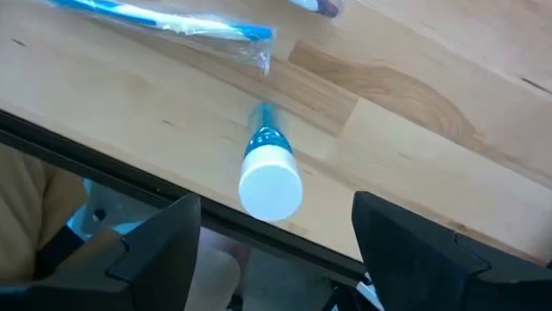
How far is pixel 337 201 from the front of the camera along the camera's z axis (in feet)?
0.76

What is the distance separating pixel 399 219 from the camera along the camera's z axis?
8.8cm

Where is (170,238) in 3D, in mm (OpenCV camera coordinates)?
(-23, 18, 73)

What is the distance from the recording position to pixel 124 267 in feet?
0.20

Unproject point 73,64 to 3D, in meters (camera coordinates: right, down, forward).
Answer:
(-0.117, -0.053, 0.188)

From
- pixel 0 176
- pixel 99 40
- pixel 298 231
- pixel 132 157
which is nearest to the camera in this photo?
pixel 99 40

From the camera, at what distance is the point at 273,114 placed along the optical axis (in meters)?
0.21

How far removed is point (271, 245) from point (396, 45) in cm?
15.1

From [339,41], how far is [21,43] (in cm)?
18.2

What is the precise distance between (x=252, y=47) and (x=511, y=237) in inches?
8.77

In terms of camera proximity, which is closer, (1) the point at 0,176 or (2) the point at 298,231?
(2) the point at 298,231

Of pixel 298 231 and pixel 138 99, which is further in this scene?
pixel 298 231

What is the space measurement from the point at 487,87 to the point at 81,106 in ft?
0.81

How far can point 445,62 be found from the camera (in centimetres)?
20.6

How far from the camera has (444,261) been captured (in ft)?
0.23

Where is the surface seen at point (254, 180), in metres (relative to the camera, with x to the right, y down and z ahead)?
(-0.008, 0.009, 0.128)

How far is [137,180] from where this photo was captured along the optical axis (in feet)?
0.70

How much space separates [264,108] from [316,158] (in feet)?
0.15

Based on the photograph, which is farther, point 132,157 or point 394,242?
point 132,157

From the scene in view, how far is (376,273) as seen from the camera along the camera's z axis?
9.7cm

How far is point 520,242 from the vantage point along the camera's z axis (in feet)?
0.82

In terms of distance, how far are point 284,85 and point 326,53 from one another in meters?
0.03

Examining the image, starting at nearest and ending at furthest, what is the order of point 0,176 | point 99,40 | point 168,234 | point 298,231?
point 168,234 < point 99,40 < point 298,231 < point 0,176
